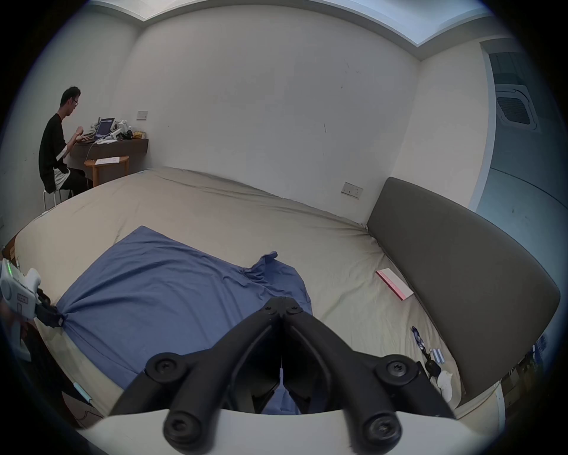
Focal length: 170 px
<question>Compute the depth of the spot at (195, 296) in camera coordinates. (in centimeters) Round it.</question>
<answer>The camera is 38 cm from the spot at (195, 296).</answer>
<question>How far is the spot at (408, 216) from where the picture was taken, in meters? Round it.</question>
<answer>Close to 0.88 m.</answer>
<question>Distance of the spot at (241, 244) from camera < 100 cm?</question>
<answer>Yes.</answer>
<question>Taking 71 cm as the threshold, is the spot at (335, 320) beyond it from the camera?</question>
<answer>No.</answer>
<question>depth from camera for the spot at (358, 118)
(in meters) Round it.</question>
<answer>Approximately 1.07 m.</answer>
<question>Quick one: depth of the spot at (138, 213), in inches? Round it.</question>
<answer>About 23 in from the camera.</answer>
